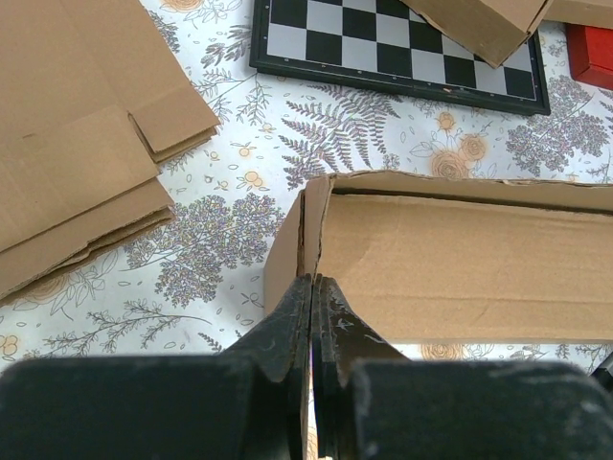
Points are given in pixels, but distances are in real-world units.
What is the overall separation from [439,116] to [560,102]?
0.533ft

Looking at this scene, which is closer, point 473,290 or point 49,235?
point 473,290

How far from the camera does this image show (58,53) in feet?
1.145

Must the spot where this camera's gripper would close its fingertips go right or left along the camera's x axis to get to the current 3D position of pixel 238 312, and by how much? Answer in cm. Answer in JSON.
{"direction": "left", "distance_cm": 5.8}

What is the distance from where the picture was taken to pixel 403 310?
186 mm

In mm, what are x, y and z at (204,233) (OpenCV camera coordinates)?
(-83, 3, 342)

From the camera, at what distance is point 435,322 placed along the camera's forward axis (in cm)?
18.8

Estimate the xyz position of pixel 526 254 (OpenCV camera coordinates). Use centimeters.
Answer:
(11.1, 1.2, 20.2)

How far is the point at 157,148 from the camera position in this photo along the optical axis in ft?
1.036

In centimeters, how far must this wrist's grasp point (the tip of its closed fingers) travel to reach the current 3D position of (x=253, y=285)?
19.6

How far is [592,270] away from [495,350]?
173 mm

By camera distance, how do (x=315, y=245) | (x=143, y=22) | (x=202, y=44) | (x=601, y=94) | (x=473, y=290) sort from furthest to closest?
(x=601, y=94)
(x=202, y=44)
(x=143, y=22)
(x=473, y=290)
(x=315, y=245)

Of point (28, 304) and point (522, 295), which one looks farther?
point (28, 304)

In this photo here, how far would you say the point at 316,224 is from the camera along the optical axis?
14.3 centimetres

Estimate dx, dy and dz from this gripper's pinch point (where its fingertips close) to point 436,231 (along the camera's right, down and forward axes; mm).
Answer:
(58, -20, 46)

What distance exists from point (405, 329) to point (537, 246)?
0.083 m

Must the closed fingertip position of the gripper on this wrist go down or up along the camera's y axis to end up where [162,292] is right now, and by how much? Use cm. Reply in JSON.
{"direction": "down", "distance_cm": 2.8}

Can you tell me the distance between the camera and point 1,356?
29.2 centimetres

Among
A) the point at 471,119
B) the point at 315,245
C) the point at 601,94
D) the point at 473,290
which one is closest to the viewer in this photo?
the point at 315,245

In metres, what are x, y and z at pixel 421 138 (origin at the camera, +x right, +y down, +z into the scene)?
(0.116, -0.092, 0.409)

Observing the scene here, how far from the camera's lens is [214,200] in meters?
0.351

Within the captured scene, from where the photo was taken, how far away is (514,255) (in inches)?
7.89

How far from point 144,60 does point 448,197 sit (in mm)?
288

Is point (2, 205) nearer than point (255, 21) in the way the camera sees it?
Yes

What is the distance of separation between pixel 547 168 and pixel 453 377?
474mm

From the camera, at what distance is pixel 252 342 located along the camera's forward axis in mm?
85

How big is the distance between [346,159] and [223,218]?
0.415ft
